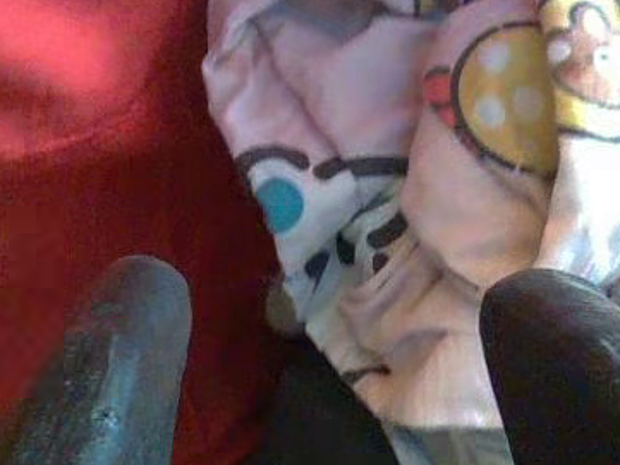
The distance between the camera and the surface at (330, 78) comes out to 13.5in.
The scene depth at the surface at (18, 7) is 9.7in.
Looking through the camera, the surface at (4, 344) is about 15.4in away.
